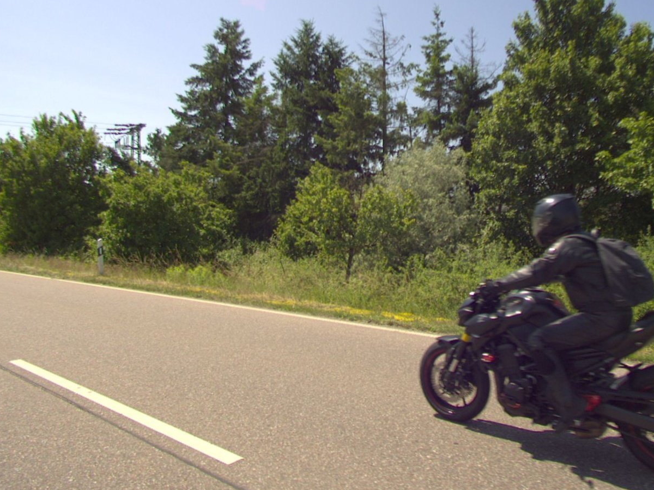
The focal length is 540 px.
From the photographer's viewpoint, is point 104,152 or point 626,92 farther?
point 104,152

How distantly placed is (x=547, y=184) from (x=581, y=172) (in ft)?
3.43

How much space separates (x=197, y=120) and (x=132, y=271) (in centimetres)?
1510

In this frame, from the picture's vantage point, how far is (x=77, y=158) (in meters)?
28.5

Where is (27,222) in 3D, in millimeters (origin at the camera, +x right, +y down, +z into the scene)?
(-14632, -1114, 27486)

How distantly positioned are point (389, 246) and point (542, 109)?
17.0 feet

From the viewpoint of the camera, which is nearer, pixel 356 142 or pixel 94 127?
pixel 356 142

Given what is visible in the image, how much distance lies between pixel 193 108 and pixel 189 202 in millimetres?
13370

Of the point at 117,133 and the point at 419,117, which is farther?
the point at 117,133

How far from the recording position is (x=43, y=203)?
26.9 meters

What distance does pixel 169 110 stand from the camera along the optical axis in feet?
109

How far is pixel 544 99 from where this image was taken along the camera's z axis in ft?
46.5

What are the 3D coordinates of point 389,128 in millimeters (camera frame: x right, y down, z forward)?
(3027, -5413, 25655)

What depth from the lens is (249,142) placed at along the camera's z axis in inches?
1218

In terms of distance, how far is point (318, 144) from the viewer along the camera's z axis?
29.1 m

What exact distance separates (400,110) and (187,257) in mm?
12178

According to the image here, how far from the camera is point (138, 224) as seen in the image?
831 inches

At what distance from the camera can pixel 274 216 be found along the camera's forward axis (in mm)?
29274

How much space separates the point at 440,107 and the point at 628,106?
10.1 meters

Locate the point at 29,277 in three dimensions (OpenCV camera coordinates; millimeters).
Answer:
(-8835, 932, 16805)

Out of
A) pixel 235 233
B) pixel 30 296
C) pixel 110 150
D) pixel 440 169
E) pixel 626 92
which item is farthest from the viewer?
pixel 110 150

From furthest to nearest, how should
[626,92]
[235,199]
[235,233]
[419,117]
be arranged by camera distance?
[235,199]
[235,233]
[419,117]
[626,92]

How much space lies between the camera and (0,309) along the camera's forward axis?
10331mm
